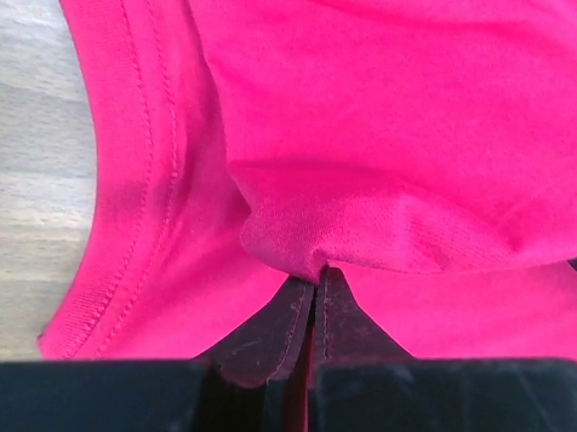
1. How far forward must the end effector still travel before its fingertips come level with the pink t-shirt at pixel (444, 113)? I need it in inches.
Approximately 1.9 inches.
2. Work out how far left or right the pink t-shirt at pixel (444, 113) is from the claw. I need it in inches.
Right 1.7 inches.
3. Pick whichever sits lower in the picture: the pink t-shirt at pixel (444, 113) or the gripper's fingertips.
The gripper's fingertips.
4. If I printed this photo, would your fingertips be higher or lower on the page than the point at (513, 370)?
Higher.
